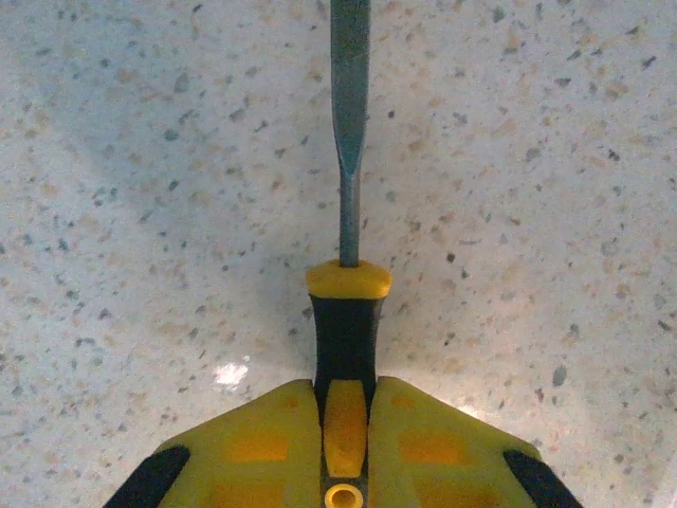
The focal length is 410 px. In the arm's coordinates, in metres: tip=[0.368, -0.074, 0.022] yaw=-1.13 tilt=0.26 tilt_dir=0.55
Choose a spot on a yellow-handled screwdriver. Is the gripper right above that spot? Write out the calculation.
Yellow-handled screwdriver: pixel (353, 438)
Going straight down, the gripper lands at: (344, 404)
Gap right in the image ~ 0.003 m
Gap up in the image ~ 0.003 m
Image right, in the arm's axes = (cos(yaw), sin(yaw)) = (cos(-1.13), sin(-1.13)) = (0.427, -0.904)
Image up, in the arm's axes = (-sin(yaw), cos(yaw)) = (0.904, 0.427)
Move = gap right * image right + gap up * image up = 0.003 * (0.427, -0.904) + 0.003 * (0.904, 0.427) = (0.004, -0.001) m
Goal = tip + move = (0.368, -0.074) + (0.004, -0.001) = (0.372, -0.075) m
Distance to move = sqrt(0.004**2 + (-0.001)**2) = 0.004 m
Lined up (within 0.02 m)? 0.004 < 0.02, so yes
